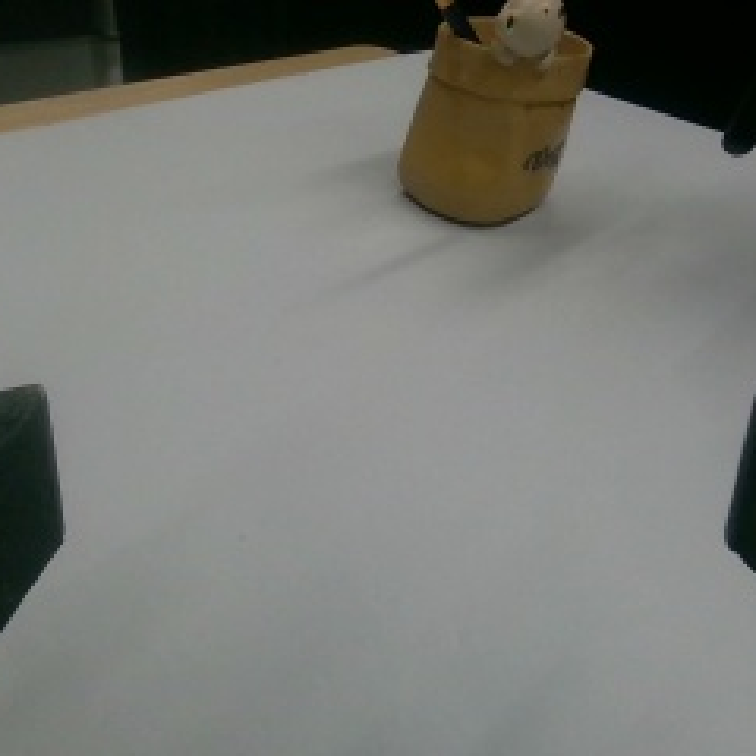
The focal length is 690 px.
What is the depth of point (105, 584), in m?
0.165
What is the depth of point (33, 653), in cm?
15.0
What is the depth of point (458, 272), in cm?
29.9
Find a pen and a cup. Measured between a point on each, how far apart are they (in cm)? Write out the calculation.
Pen: at (461, 29), depth ≈ 29.8 cm
Cup: at (483, 146), depth ≈ 30.8 cm
Difference across the image ≈ 4.9 cm
Depth difference = 30.8 − 29.8 = 1.0 cm
Total distance = √(difference across the image² + depth difference²) = √(4.9² + 1.0²) = 5.0 cm
